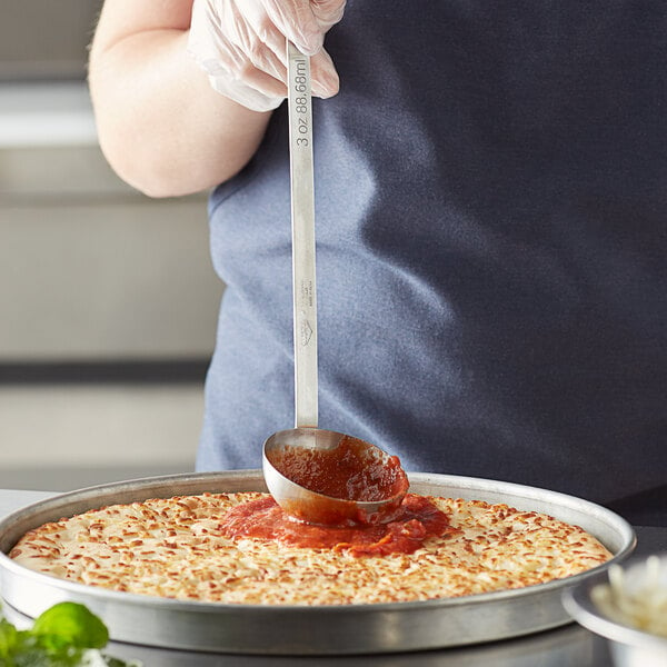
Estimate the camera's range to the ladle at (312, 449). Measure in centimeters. roughly 97.9 cm
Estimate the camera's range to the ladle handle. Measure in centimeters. roughly 95.7 cm
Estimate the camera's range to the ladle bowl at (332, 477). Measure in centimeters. roughly 97.4 cm
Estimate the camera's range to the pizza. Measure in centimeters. roughly 87.0 cm
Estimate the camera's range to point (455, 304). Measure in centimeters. roughly 109.6 cm
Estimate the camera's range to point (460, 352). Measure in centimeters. roughly 110.1 cm
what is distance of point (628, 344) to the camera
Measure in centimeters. roughly 110.9 cm
